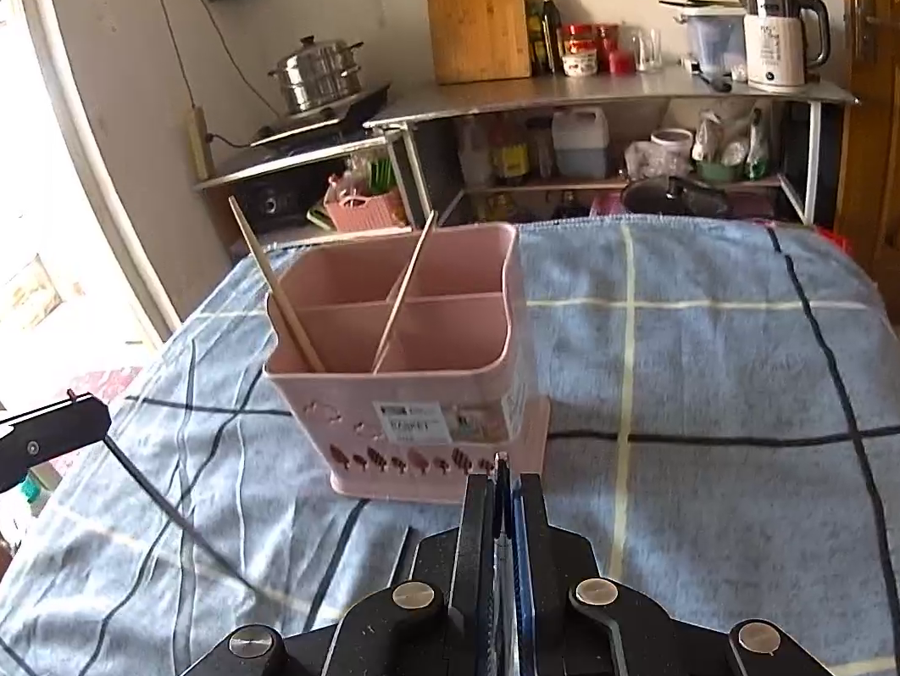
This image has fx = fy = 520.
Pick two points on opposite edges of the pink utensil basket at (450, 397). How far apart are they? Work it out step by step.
Actual size ≈ 17.2 cm
Edges: (378, 237), (429, 501)
Apparent size = √((429 - 378)² + (501 - 237)²) = 269 px
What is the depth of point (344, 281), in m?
0.335
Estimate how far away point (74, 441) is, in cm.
15.1
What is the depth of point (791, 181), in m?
1.271
